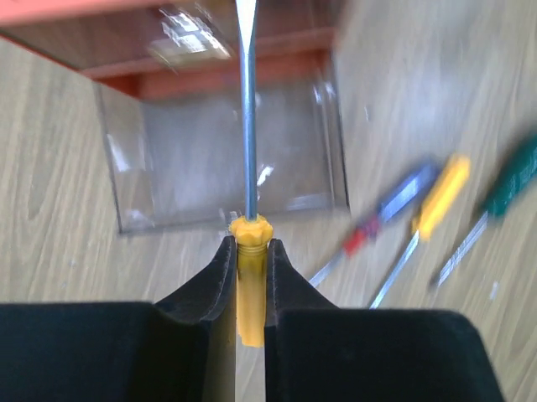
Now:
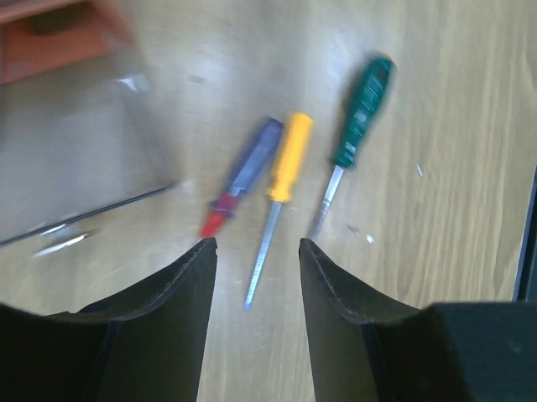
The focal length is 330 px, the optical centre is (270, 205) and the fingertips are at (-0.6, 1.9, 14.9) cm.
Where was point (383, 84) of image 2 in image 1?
out of view
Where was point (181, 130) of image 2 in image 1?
[346, 150]
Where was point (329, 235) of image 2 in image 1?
[455, 278]
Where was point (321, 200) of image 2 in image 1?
[457, 246]
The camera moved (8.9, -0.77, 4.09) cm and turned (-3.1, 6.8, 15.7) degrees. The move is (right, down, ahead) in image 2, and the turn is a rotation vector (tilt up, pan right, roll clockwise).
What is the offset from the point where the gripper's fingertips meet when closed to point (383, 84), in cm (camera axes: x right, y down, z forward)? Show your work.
Same point in image 1: out of view, so can't triangulate
Depth by eye ≈ 24.1 cm
Right of the camera = (x − centre x) × depth ÷ focal length = (383 − 270) × 24.1 ÷ 330 = 8.3 cm
Down from the camera = (y − centre y) × depth ÷ focal length = (84 − 205) × 24.1 ÷ 330 = -8.8 cm
Offset = (right, down, depth) − fingertips = (8.3, -8.8, 24.1) − (-0.6, 1.9, 14.9) = (8.9, -10.7, 9.2) cm
Between the fingers? no
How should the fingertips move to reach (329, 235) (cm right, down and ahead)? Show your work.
Same point in image 1: (455, 278)
Lens distortion: small
With the camera's turn undone = (455, 278) rotated by (3.1, -6.8, -15.7) degrees = (415, 212)
Disparity in x = 415 − 329 = 86 px
Pixels from centre = 415 − 270 = 145 px
Depth = (focal length × move right − pixels from centre × move ahead) ÷ disparity = (330 × 8.9 − 145 × 4.09) ÷ 86 = (2937 − 593.05) ÷ 86 = 2343.95 ÷ 86 = 27.3 cm
Right of the camera = (x − centre x) × depth ÷ focal length = (329 − 270) × 27.3 ÷ 330 = 4.9 cm
Down from the camera = (y − centre y) × depth ÷ focal length = (235 − 205) × 27.3 ÷ 330 = 2.5 cm
Offset = (right, down, depth) − fingertips = (4.9, 2.5, 27.3) − (-0.6, 1.9, 14.9) = (5.5, 0.6, 12.4) cm
Between the fingers? no
